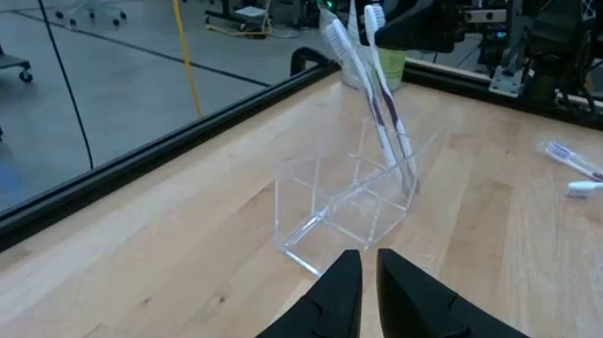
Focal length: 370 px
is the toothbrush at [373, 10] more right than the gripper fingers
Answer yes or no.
Yes.
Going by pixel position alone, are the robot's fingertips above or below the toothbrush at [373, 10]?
The robot's fingertips appear below the toothbrush at [373, 10] in the picture.
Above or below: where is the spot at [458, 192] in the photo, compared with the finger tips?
In the photo, the spot at [458, 192] is above the finger tips.
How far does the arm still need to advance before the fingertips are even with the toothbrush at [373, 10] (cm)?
Around 25.3cm to go.
